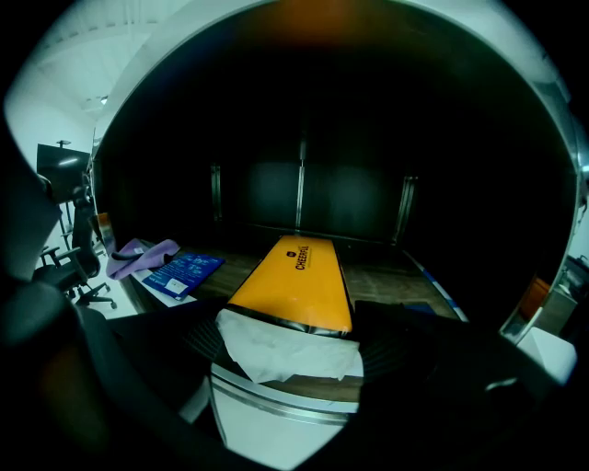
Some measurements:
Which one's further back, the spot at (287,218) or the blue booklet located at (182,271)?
The spot at (287,218) lies farther out.
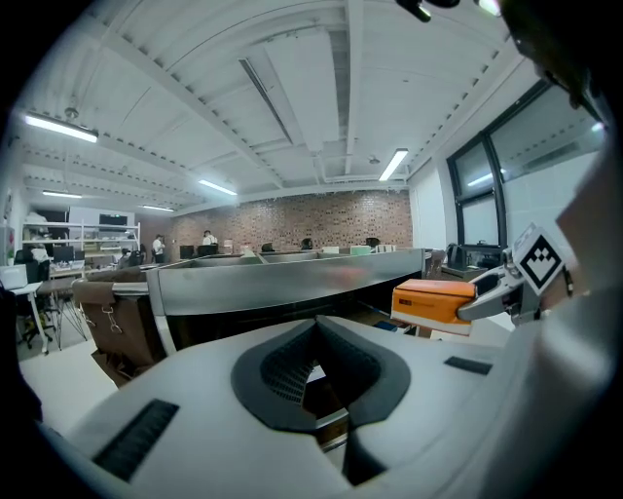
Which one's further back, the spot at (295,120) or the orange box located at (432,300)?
The spot at (295,120) lies farther out.
